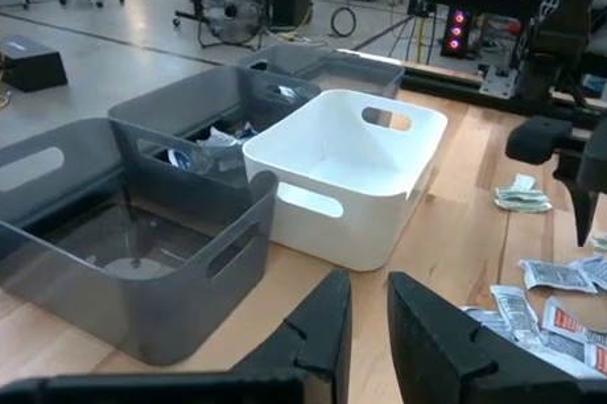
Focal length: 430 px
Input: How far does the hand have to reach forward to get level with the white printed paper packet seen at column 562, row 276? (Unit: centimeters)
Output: 23.8 cm
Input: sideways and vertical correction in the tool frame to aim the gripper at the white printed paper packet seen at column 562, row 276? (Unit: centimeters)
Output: right by 19.1 cm and down by 12.4 cm
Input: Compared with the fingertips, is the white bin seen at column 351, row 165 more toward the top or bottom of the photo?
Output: top
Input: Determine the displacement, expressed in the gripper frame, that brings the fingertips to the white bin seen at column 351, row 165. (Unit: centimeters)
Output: right by 1.0 cm, down by 6.5 cm and forward by 40.4 cm
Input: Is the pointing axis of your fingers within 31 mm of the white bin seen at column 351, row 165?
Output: no
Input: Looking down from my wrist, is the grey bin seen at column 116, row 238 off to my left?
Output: yes
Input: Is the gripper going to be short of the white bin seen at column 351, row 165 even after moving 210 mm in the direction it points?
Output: yes
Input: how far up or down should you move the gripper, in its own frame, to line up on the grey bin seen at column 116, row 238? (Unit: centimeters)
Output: down by 9.4 cm
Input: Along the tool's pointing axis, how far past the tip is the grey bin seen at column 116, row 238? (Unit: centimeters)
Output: 25.2 cm
